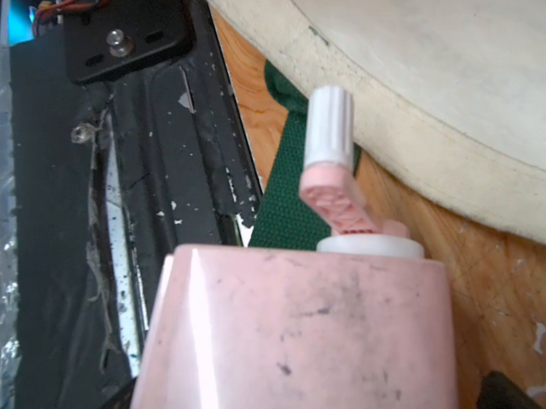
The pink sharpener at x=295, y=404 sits 2.8 cm from the gripper's fingertips.
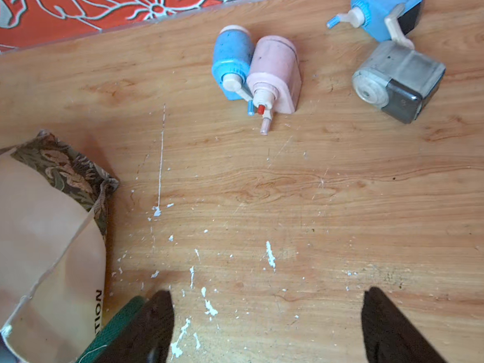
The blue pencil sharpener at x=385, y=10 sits 37.4 cm from the gripper's fingertips.
